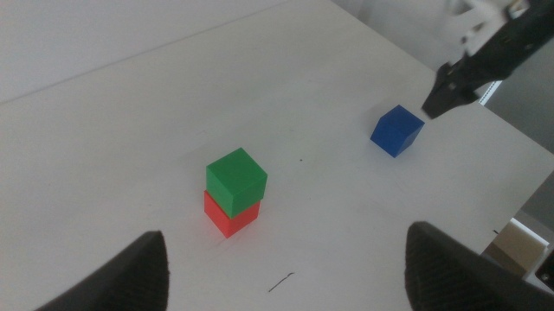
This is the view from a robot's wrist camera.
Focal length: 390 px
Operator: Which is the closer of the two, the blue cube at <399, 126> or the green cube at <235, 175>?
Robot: The green cube, by the look of it.
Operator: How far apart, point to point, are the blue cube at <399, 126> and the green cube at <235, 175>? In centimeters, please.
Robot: The distance is about 27.3cm.
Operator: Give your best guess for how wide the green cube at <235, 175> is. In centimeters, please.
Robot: 6.7cm, roughly.
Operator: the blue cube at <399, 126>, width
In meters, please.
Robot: 0.060m
